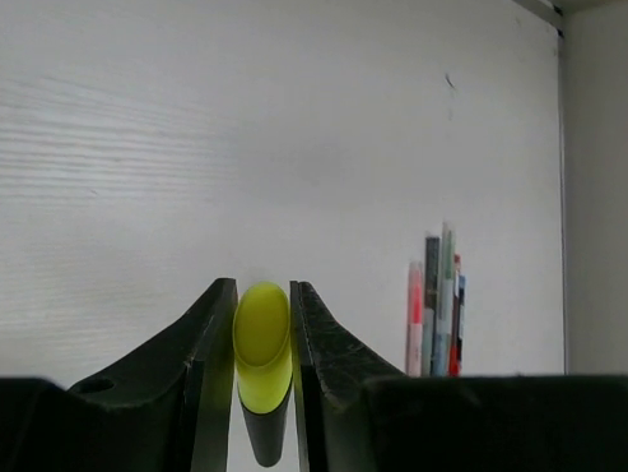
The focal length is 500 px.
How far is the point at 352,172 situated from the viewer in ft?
1.245

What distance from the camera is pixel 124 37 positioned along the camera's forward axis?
0.257 meters

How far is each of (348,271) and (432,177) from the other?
0.449 ft

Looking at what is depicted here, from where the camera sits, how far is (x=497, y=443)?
1.27 inches

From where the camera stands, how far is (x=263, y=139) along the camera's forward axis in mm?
321

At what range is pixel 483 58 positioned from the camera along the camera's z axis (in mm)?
522

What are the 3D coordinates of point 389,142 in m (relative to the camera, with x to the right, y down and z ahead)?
(0.061, -0.076, 0.411)

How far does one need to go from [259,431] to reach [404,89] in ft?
1.158

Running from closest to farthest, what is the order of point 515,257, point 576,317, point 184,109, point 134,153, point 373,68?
1. point 134,153
2. point 184,109
3. point 373,68
4. point 515,257
5. point 576,317

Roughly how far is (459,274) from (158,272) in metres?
0.301

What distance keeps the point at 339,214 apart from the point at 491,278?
0.235 m

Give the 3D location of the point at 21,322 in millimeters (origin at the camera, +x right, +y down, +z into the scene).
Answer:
(-136, 40, 222)

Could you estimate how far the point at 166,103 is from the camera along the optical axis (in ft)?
0.899

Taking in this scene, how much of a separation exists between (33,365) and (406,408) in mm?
241

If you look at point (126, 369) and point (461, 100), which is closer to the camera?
point (126, 369)

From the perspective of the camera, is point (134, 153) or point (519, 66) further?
point (519, 66)

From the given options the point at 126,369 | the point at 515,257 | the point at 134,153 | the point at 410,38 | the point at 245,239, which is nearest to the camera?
the point at 126,369

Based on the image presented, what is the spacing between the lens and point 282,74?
1.092 ft

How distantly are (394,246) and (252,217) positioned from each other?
0.146 meters

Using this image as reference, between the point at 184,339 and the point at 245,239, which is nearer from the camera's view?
the point at 184,339

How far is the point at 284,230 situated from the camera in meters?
0.333

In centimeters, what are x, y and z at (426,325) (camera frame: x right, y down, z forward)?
(9.6, 7.7, 43.4)

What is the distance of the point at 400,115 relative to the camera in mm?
422
